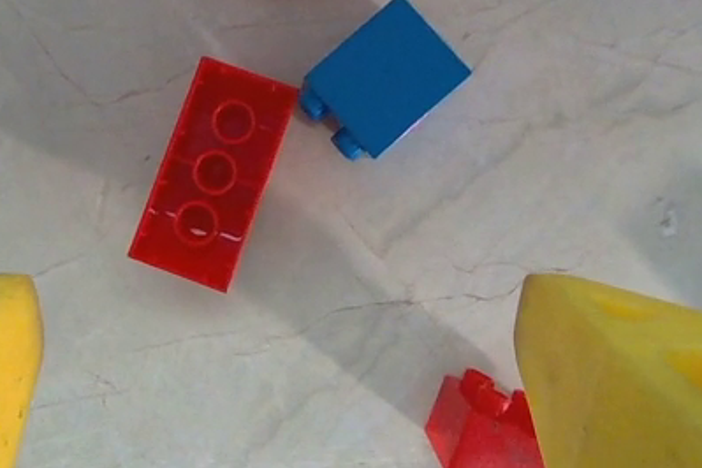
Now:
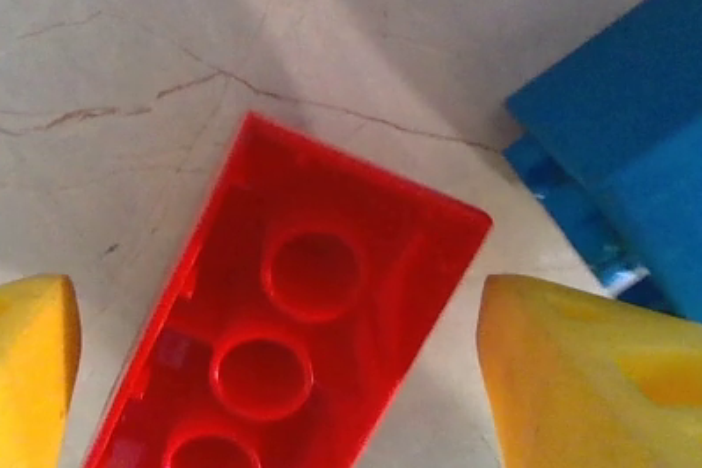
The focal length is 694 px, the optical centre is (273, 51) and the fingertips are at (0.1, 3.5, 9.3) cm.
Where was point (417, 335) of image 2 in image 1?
[275, 143]
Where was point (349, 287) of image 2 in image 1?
[247, 128]
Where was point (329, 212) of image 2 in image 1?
[236, 95]
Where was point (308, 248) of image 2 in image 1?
[230, 113]
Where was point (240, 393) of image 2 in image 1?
[206, 183]
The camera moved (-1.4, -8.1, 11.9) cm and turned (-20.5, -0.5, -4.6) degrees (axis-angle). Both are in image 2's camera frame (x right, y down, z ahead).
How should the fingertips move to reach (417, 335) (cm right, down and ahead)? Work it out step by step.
Match in image 1: (275, 143)
Lens distortion: small
Corrected for the turn = (275, 143) rotated by (20.5, 0.5, 4.6) degrees = (284, -108)
Disparity in y = -108 - 335 = -443 px
Pixels from centre = -108 - 51 = -159 px
Depth = (focal length * move down - pixels from centre * move ahead) / disparity = (694 * (-8.1) - (-159) * 11.9) / (-443) = (-5621.4 - (-1892.1)) / (-443) = -3729.3 / (-443) = 8.4 cm
Right of the camera = (x - centre x) * depth / focal length = (417 - 273) * 8.4 / 694 = 1.7 cm
Down from the camera = (y - centre y) * depth / focal length = (335 - 51) * 8.4 / 694 = 3.4 cm
From the fingertips = (right, down, depth) - fingertips = (1.7, 3.4, 8.4) - (0.1, 3.5, 9.3) = (1.6, -0.1, -0.9) cm
Between the fingers? yes
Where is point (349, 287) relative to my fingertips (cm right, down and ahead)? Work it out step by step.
Match in image 1: (247, 128)
Lens distortion: small
Corrected for the turn = (247, 128) rotated by (20.5, 0.5, 4.6) degrees = (257, -126)
Disparity in y = -126 - 287 = -413 px
Pixels from centre = -126 - 51 = -177 px
Depth = (focal length * move down - pixels from centre * move ahead) / disparity = (694 * (-8.1) - (-177) * 11.9) / (-413) = (-5621.4 - (-2106.3)) / (-413) = -3515.1 / (-413) = 8.5 cm
Right of the camera = (x - centre x) * depth / focal length = (349 - 273) * 8.5 / 694 = 0.9 cm
Down from the camera = (y - centre y) * depth / focal length = (287 - 51) * 8.5 / 694 = 2.9 cm
From the fingertips = (right, down, depth) - fingertips = (0.9, 2.9, 8.5) - (0.1, 3.5, 9.3) = (0.8, -0.6, -0.8) cm
Between the fingers? yes
